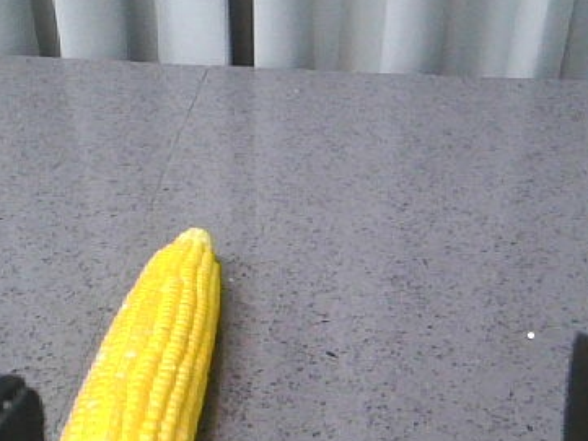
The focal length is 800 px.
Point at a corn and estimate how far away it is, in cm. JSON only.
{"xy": [127, 438], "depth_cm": 30.8}
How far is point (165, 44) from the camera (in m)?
0.726
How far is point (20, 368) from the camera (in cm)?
39.7
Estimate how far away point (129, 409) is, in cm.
31.6
